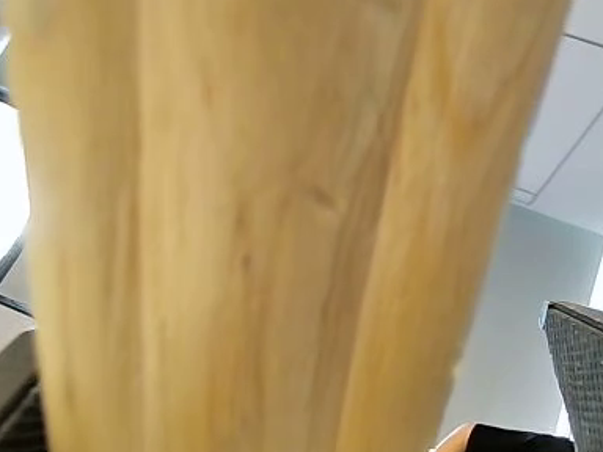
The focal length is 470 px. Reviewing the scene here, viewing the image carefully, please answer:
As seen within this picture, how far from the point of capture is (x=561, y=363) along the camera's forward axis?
8.6cm

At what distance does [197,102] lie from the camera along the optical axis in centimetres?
4.2

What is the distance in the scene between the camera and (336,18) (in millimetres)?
38

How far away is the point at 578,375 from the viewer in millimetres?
77

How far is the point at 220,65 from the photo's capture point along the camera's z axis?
0.040m

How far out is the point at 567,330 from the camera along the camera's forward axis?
82 millimetres

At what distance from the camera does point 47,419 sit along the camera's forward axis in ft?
0.200

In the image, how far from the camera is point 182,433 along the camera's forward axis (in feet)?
0.182

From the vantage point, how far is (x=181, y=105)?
0.042 m
